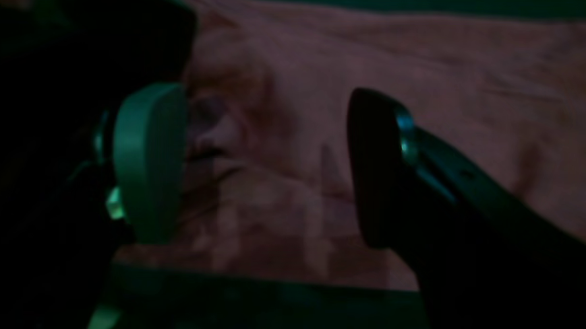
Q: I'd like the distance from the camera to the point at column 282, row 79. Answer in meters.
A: 0.195 meters.
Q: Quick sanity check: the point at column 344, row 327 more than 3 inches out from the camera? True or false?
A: True.
